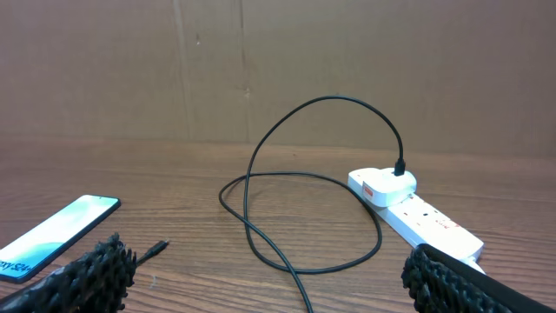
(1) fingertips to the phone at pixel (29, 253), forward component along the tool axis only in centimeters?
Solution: About 19.1 centimetres.
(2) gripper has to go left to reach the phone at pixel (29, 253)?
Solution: Yes.
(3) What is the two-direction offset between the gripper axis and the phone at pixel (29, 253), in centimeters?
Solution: Left: 30.6 centimetres / down: 18.4 centimetres.
